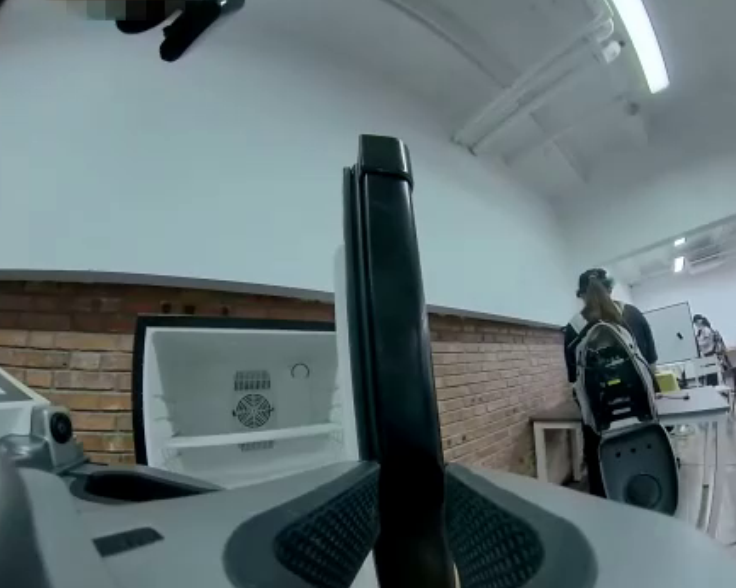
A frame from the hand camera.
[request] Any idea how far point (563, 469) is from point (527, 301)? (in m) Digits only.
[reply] 1.41
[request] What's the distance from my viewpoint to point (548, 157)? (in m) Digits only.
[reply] 2.06
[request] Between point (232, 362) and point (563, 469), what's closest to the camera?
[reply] point (232, 362)
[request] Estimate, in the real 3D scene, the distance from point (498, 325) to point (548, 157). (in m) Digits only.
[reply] 1.92
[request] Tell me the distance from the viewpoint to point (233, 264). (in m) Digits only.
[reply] 0.78
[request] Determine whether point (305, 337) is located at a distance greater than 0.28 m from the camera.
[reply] Yes
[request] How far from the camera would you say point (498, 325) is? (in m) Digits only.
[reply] 1.50
